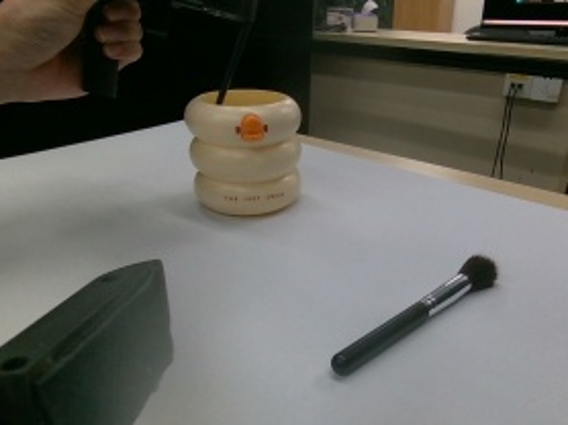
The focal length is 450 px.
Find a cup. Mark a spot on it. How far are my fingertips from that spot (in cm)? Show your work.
Where the fingertips would meet: pixel (382, 270), depth ~ 11.2 cm
Cup: pixel (246, 148), depth ~ 37.2 cm
Ahead = object depth - fingertip depth = 37.2 - 11.2 = 26.0 cm
Right of the fingertips ~ -9.3 cm
Down from the fingertips ~ -8.8 cm
Distance = sqrt(ahead**2 + right**2 + down**2) = sqrt(26.0**2 + (-9.3)**2 + (-8.8)**2) = 29.0 cm
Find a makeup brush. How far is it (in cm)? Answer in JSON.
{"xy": [475, 278], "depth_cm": 30.8}
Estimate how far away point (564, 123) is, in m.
1.391
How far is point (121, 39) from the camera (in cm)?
33.6
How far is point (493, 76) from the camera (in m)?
1.444
